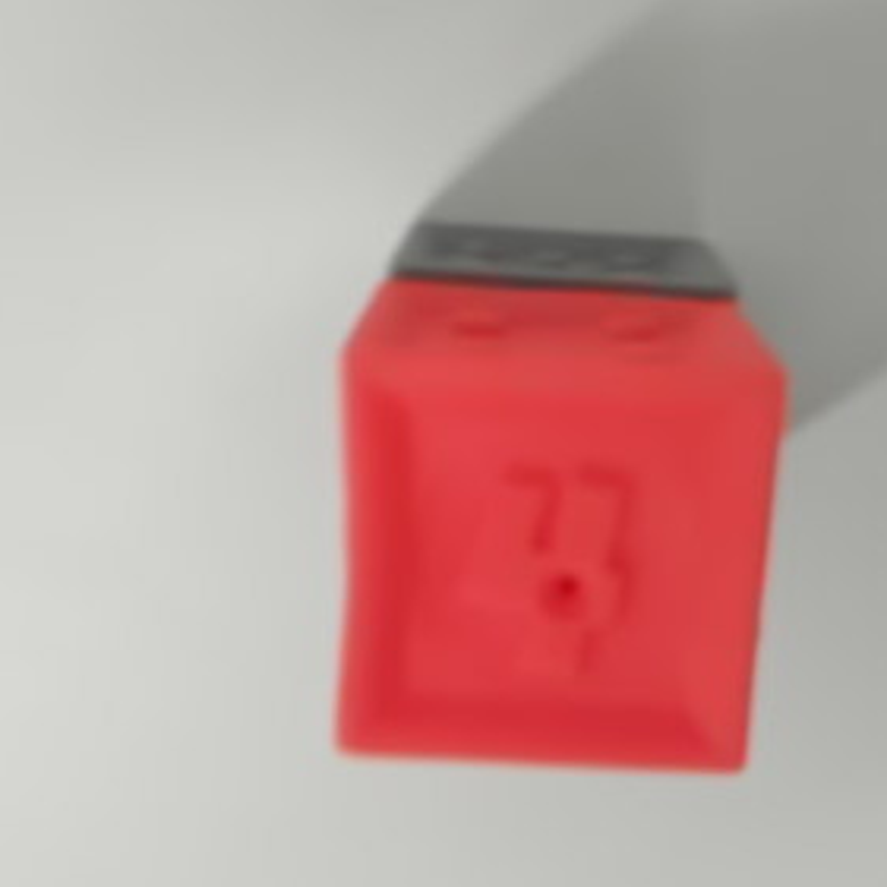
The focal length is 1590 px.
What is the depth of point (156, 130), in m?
0.287
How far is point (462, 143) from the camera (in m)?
0.287
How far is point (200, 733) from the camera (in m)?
0.321
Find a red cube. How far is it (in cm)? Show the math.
Location: (566, 399)
Edges: (348, 485), (767, 507)
Span in pixels = sqrt((767 - 348)^2 + (507 - 485)^2) = 420 px
True span ≈ 5.2 cm
Depth = focal length * true span / span in pixels = 1590 * 5.2 / 420 = 19.7 cm
